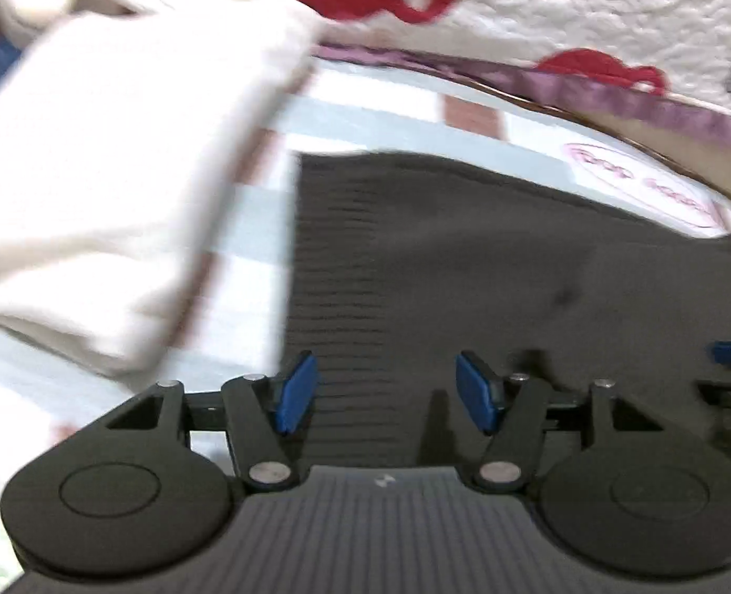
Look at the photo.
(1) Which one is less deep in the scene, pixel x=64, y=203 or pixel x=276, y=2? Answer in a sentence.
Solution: In the depth comparison of pixel x=64, y=203 and pixel x=276, y=2, the closer one is pixel x=64, y=203.
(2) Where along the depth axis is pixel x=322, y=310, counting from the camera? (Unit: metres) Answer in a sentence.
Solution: From the lens, pixel x=322, y=310 is about 0.205 m away.
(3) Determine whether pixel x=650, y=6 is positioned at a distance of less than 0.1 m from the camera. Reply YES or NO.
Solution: NO
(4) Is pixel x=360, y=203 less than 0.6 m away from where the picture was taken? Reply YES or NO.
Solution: YES
